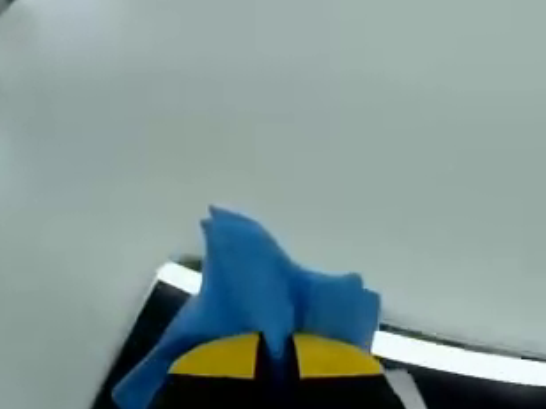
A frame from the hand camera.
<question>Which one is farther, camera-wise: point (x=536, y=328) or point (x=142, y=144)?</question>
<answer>point (x=142, y=144)</answer>
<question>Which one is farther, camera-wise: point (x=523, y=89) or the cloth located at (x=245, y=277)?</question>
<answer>point (x=523, y=89)</answer>
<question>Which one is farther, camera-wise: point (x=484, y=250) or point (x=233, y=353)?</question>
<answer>point (x=484, y=250)</answer>
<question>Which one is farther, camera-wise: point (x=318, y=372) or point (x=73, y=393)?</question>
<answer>point (x=73, y=393)</answer>
